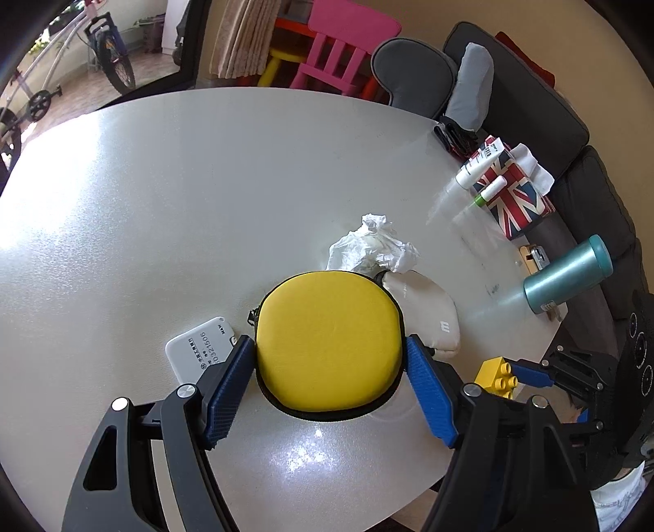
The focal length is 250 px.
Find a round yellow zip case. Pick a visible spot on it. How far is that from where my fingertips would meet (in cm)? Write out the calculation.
Where the fingertips would meet: at (330, 342), depth: about 13.1 cm
Round yellow zip case: at (327, 346), depth: about 10.9 cm
Forward = object depth - fingertip depth = 10.9 - 13.1 = -2.2 cm
Right of the fingertips: about -0.1 cm
Down from the fingertips: about -0.4 cm
Straight-line distance = sqrt(forward^2 + right^2 + down^2) = sqrt((-2.2)^2 + (-0.1)^2 + (-0.4)^2) = 2.2 cm
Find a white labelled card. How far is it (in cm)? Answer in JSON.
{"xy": [196, 352], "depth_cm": 13.4}
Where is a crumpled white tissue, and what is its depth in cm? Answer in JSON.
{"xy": [374, 246], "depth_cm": 18.9}
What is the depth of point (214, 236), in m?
0.179
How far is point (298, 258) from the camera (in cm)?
19.7
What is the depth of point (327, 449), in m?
0.142
